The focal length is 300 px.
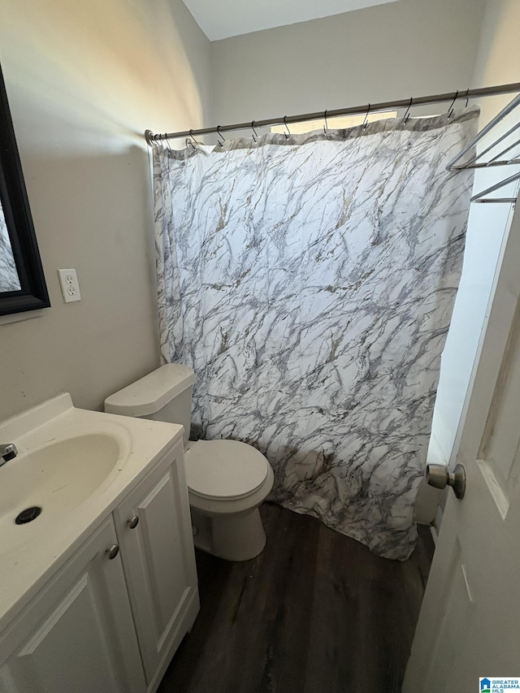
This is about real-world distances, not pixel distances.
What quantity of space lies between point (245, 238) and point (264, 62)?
1134 mm

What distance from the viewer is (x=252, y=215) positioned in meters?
1.37

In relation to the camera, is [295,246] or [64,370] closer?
[64,370]

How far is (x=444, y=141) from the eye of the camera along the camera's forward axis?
3.62 feet

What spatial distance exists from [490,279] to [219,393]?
1.32m

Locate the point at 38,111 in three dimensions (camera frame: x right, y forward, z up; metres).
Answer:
(-0.69, 0.94, 0.74)

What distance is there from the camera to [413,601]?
4.21ft

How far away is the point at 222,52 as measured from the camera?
1.75 meters

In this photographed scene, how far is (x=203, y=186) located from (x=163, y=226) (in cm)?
26

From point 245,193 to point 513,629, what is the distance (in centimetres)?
149

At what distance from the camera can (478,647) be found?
49 centimetres

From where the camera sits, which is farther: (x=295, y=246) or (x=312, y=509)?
(x=312, y=509)

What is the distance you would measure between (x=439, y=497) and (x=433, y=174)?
1.50 m

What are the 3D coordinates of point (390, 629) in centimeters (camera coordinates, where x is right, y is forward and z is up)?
(52, 119, -112)

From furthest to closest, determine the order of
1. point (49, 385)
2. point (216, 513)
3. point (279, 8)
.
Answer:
point (279, 8), point (216, 513), point (49, 385)

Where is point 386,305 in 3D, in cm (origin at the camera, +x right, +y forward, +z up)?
(54, 128, 18)

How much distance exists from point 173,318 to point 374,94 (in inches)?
61.9

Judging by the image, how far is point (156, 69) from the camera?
4.55 ft

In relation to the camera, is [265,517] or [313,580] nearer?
[313,580]

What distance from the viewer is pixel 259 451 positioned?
1.63m

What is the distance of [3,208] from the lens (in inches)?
34.3

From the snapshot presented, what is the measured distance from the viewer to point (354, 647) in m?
1.14

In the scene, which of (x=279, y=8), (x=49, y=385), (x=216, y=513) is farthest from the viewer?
(x=279, y=8)
